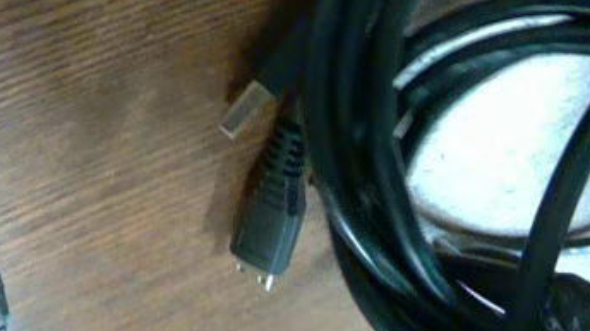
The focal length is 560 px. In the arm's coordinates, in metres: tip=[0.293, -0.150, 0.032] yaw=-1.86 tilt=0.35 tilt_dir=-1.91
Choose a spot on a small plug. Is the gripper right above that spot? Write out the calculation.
Small plug: at (270, 223)
Where the gripper would land: (214, 159)
Gap right in the image ~ 0.010 m
Gap up in the image ~ -0.014 m
Image right, in the arm's axes = (cos(yaw), sin(yaw)) = (cos(-1.86), sin(-1.86)) = (-0.285, -0.958)
Image up, in the arm's axes = (-sin(yaw), cos(yaw)) = (0.958, -0.285)
Move = gap right * image right + gap up * image up = 0.010 * (-0.285, -0.958) + (-0.014) * (0.958, -0.285) = (-0.016, -0.006) m
New position = tip + move = (0.293, -0.150) + (-0.016, -0.006) = (0.277, -0.156) m
Length of the move = sqrt((-0.016)**2 + (-0.006)**2) = 0.017 m
Lined up (within 0.02 m)? 0.017 < 0.02, so yes
